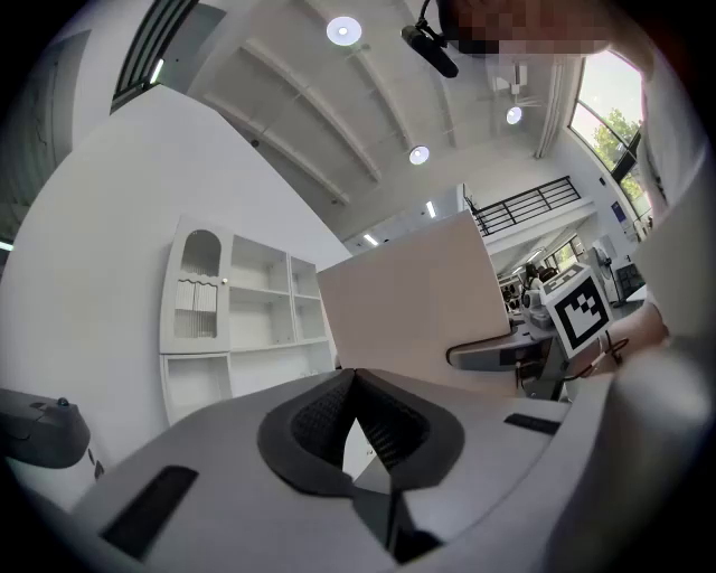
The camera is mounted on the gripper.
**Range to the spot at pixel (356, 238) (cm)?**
574.1 centimeters

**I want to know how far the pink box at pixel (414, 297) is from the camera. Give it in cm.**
20.8 centimeters

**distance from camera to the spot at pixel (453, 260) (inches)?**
7.4 inches

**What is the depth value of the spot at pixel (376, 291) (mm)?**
229 millimeters

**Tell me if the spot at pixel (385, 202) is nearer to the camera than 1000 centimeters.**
yes

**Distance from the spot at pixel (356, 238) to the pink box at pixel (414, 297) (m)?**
5.785 meters

